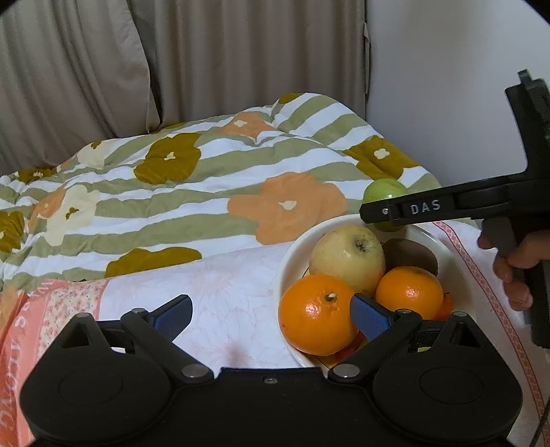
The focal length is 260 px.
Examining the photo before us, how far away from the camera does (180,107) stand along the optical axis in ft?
3.441

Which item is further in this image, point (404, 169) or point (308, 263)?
point (404, 169)

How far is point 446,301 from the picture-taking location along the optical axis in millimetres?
187

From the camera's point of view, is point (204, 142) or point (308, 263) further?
point (204, 142)

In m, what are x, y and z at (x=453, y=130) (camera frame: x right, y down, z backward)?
(0.648, -0.384, -0.678)

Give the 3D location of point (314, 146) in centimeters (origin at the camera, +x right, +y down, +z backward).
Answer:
(13.1, -27.8, -73.0)

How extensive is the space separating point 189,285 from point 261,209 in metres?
0.370

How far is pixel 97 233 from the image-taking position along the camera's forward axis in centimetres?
60.8

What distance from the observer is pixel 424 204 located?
13.7cm

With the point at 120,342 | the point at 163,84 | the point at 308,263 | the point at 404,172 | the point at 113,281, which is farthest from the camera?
the point at 163,84

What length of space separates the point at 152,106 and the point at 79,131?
17.82 inches

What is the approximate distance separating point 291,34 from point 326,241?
117.2cm

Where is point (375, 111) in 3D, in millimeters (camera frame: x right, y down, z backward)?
(541, -655, -1127)

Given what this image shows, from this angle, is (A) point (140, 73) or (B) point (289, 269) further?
(A) point (140, 73)

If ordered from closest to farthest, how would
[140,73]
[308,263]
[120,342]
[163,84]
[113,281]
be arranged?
1. [120,342]
2. [308,263]
3. [113,281]
4. [140,73]
5. [163,84]

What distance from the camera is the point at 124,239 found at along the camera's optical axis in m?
0.594

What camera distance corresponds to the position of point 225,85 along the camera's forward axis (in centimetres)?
104.9

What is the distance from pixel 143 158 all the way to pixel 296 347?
2.988 ft

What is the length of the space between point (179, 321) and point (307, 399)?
0.092m

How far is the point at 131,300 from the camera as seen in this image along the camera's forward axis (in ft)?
0.837

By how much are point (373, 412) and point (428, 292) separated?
0.521ft

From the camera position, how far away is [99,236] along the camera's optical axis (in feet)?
1.979

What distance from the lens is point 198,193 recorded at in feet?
2.216
